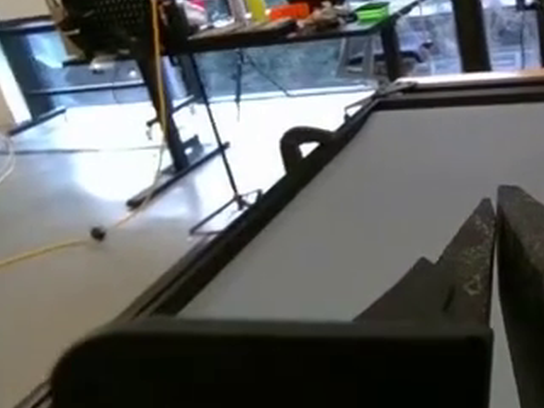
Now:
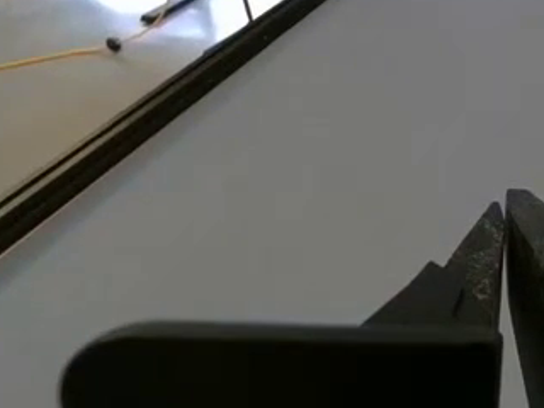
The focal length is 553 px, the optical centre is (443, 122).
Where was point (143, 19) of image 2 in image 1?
[129, 204]
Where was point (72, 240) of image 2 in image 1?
out of view
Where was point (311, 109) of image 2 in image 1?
[291, 309]
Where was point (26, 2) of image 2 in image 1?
[11, 200]
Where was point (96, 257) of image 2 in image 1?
out of view
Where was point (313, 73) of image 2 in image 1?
[292, 270]
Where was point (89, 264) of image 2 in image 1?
out of view
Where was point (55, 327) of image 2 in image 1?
out of view
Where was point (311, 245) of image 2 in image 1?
out of view
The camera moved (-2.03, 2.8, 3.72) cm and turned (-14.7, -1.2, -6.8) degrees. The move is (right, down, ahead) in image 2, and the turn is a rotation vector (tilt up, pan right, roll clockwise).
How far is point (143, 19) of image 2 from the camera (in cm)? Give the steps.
In image 1: (129, 204)
Lens distortion: small
Corrected for the turn = (129, 204) rotated by (14.7, 1.2, 6.8) degrees = (144, 25)
Shift in y = 25 - 19 = 6 px, too small to triangulate
Depth: about 275.9 cm
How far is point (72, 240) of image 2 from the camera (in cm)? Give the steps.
In image 1: out of view, so can't triangulate
Depth: about 31.6 cm
